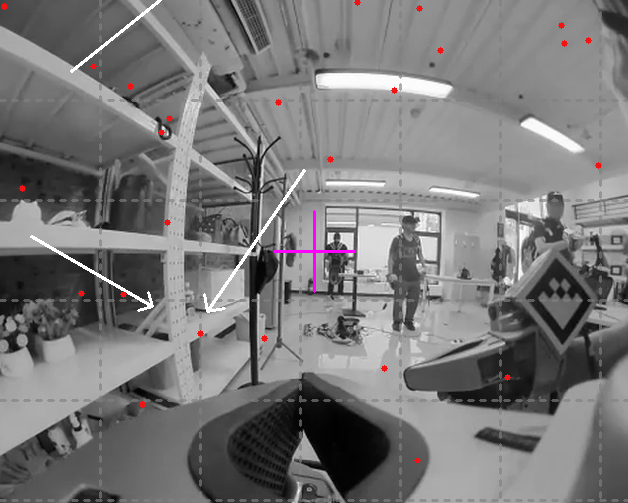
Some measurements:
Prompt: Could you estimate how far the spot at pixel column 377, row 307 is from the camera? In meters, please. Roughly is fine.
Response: about 4.0 metres

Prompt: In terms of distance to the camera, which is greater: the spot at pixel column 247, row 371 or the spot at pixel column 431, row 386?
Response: the spot at pixel column 247, row 371

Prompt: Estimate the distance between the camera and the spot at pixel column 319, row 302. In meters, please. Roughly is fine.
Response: about 4.3 metres

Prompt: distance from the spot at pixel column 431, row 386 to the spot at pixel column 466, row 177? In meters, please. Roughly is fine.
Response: about 4.8 metres

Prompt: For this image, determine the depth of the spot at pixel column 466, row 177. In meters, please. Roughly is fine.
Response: about 3.5 metres

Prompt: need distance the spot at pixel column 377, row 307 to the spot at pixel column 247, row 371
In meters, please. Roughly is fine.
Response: about 3.3 metres

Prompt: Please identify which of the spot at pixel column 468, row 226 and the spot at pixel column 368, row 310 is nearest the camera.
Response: the spot at pixel column 368, row 310

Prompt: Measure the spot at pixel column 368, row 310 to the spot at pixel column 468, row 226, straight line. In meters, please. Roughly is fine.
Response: about 4.2 metres

